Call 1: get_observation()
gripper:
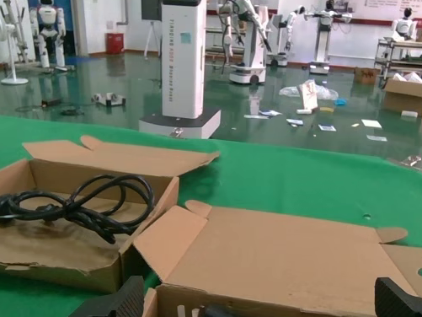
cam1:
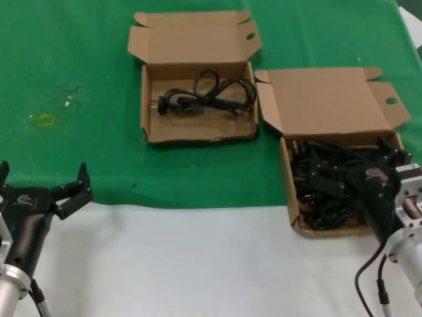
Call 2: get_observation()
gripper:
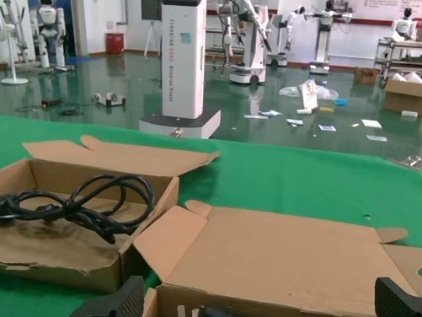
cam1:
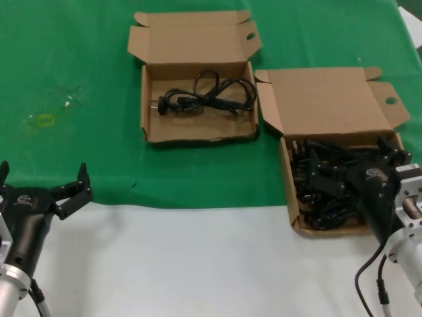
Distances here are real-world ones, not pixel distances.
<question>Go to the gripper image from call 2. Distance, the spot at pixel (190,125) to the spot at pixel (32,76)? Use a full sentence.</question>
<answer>A straight line from the spot at pixel (190,125) to the spot at pixel (32,76) would be 12.9 ft long.</answer>
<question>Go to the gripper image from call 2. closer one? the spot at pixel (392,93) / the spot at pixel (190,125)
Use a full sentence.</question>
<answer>Comparing the spot at pixel (392,93) and the spot at pixel (190,125), the smaller distance from the camera belongs to the spot at pixel (190,125).</answer>
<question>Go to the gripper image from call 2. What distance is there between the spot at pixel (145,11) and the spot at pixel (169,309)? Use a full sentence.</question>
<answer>Between the spot at pixel (145,11) and the spot at pixel (169,309), the distance is 25.1 ft.</answer>
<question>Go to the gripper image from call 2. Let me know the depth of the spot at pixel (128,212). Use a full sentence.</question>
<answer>From the lens, the spot at pixel (128,212) is about 1.6 ft away.</answer>
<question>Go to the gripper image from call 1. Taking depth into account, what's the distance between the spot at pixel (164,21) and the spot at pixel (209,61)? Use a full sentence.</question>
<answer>Going straight from the spot at pixel (164,21) to the spot at pixel (209,61) covers 12.6 ft.</answer>
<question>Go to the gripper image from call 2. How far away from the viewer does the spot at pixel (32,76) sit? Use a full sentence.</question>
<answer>By my estimate, the spot at pixel (32,76) is 17.4 ft from the camera.</answer>
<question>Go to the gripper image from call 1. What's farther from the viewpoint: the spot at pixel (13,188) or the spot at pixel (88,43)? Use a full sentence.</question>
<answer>Of the spot at pixel (13,188) and the spot at pixel (88,43), the one farther from the camera is the spot at pixel (88,43).</answer>
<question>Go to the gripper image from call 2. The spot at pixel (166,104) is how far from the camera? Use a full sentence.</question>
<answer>Looking through the camera, the spot at pixel (166,104) is about 8.8 ft away.</answer>
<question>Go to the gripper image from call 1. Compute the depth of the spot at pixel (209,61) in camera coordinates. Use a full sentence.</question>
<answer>The depth of the spot at pixel (209,61) is 20.3 ft.</answer>
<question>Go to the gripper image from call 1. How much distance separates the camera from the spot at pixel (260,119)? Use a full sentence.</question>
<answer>The image puts the spot at pixel (260,119) at a depth of 12.2 ft.</answer>
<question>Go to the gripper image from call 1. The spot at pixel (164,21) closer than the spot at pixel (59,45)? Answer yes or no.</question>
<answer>yes</answer>
